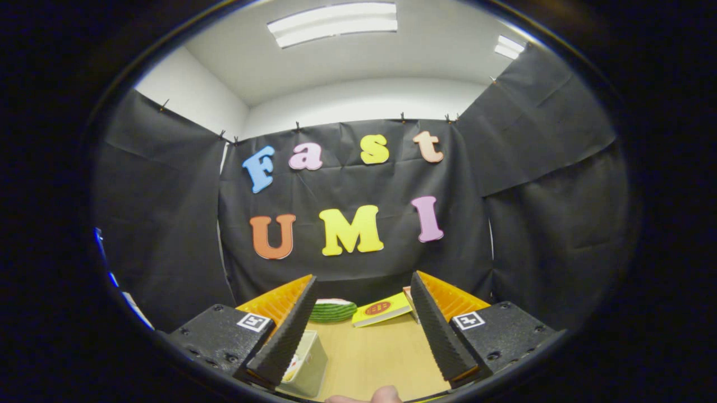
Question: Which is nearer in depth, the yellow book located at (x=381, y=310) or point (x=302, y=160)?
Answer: the yellow book located at (x=381, y=310)

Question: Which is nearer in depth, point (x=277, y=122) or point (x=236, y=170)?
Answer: point (x=236, y=170)

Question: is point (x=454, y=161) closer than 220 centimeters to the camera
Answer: yes

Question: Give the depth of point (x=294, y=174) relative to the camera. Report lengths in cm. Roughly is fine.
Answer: 108 centimeters

